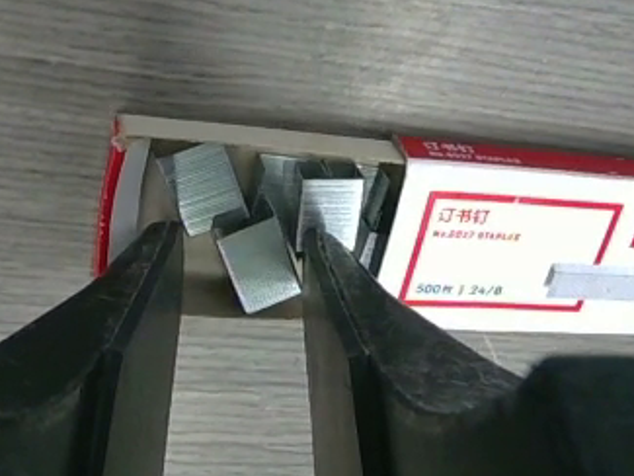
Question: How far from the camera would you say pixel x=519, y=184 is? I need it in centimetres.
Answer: 15.1 cm

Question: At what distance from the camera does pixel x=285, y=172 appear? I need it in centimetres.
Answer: 14.7 cm

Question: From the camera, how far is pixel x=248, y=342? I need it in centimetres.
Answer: 17.1 cm

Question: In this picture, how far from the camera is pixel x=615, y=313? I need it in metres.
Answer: 0.173 m

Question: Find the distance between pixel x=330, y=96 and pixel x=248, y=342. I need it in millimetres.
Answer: 59 mm

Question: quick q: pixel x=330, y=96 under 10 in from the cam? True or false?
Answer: true

